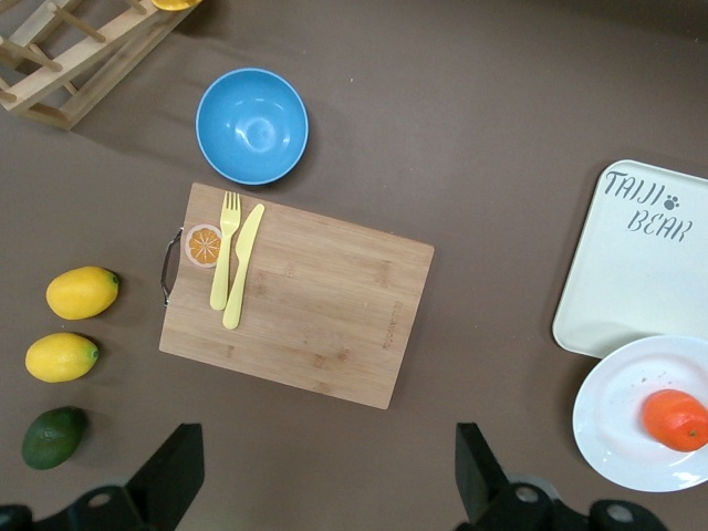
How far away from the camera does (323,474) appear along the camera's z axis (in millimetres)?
623

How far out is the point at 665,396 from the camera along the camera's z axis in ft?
1.90

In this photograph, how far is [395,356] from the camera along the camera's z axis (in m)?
0.59

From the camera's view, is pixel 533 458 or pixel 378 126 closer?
pixel 378 126

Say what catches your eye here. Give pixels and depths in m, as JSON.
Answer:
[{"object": "plate", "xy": [620, 441], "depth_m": 0.612}]

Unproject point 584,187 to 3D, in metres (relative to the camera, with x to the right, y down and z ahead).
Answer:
(0.302, -0.110, 0.566)

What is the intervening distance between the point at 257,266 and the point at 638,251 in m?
0.51

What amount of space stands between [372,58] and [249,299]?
1.158 ft

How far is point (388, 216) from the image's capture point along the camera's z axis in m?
0.57

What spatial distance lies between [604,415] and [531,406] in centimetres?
10.5

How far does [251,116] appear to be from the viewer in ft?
1.78

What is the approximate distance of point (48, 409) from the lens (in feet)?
2.01

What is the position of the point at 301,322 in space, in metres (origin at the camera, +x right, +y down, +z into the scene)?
(-0.076, 0.071, 0.582)

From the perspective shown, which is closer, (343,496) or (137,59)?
(137,59)

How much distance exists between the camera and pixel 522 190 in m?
0.57

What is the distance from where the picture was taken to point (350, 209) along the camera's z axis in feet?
1.88

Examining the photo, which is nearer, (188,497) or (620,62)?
(188,497)

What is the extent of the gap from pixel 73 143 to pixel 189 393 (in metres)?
0.37
